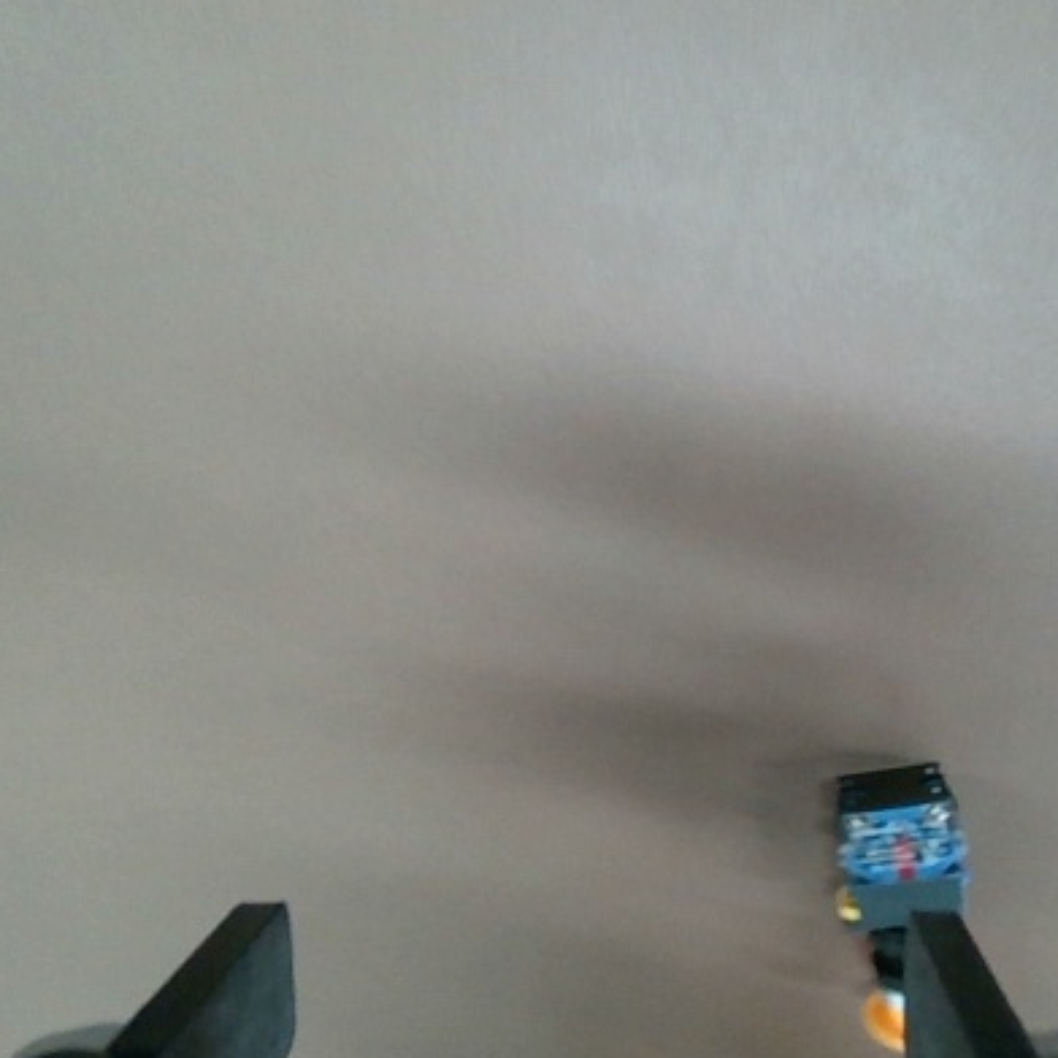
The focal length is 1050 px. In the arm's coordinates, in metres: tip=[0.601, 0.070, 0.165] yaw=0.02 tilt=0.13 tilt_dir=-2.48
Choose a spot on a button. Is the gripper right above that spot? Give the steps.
Button: at (902, 851)
Going straight down, the gripper lands at: (693, 646)
Gap right in the image: about 0.063 m
Gap up in the image: about -0.054 m
Image right, in the arm's axes = (cos(yaw), sin(yaw)) = (cos(0.02), sin(0.02)) = (1.000, 0.020)
Image up, in the arm's axes = (-sin(yaw), cos(yaw)) = (-0.020, 1.000)
Move = gap right * image right + gap up * image up = 0.063 * (1.000, 0.020) + (-0.054) * (-0.020, 1.000) = (0.064, -0.053) m
Goal = tip + move = (0.601, 0.070) + (0.064, -0.053) = (0.665, 0.017) m
Length of the move = sqrt(0.064^2 + (-0.053)^2) = 0.083 m
Lined up (within 0.02 m)? 0.083 >= 0.02, so no
